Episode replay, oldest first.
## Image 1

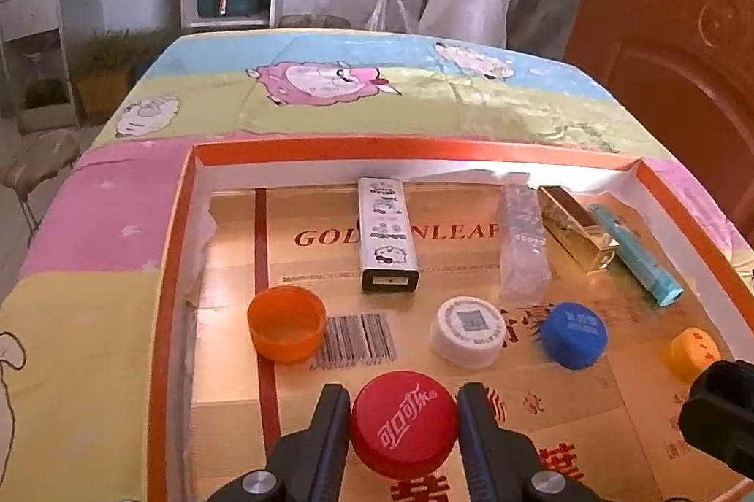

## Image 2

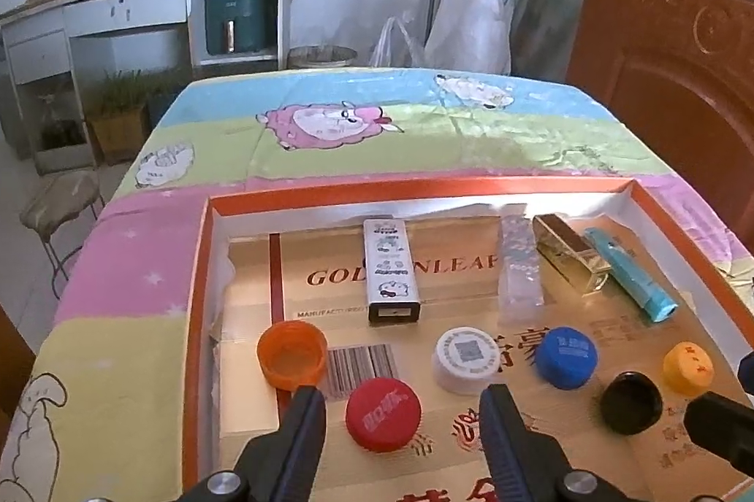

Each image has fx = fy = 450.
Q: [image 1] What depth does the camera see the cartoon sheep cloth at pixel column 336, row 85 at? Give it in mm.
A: 359 mm
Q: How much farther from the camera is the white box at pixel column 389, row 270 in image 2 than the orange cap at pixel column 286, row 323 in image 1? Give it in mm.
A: 66 mm
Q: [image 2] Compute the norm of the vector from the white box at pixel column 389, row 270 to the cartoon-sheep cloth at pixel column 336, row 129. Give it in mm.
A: 210 mm
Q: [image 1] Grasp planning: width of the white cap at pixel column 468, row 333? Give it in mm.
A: 28 mm
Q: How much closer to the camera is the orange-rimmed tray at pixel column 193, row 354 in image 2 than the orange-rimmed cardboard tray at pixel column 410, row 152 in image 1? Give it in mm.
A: 76 mm
